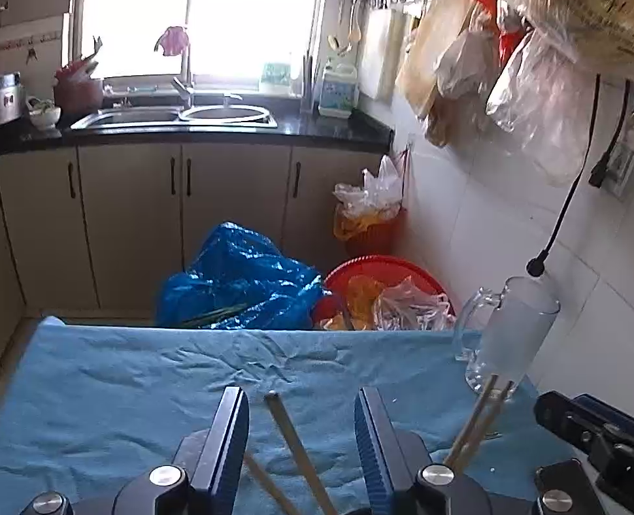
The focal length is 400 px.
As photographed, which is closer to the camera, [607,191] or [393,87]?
[607,191]

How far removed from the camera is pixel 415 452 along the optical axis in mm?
88

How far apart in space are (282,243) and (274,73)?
32.70 inches

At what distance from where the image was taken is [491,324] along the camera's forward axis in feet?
1.562

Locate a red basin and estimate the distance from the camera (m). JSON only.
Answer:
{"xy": [385, 277], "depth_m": 0.981}

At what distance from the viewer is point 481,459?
39.7 cm

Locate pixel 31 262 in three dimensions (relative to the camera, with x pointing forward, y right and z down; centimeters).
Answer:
(130.4, -112.9, -0.8)

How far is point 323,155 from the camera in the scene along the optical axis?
135.9cm

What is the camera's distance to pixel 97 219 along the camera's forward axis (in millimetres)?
1288

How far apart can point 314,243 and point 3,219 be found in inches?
48.20

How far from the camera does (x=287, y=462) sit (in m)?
0.369

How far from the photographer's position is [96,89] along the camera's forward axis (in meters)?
1.417

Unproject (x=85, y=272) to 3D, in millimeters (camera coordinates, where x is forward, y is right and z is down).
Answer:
(1383, -901, 43)

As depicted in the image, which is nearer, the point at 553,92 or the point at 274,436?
the point at 274,436

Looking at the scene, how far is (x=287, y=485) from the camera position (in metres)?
0.346

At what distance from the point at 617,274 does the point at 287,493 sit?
56.6 cm

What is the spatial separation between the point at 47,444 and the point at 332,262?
4.326ft

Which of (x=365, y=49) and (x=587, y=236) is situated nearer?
(x=587, y=236)

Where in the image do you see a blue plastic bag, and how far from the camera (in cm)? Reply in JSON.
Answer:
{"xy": [240, 277], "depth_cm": 85.2}
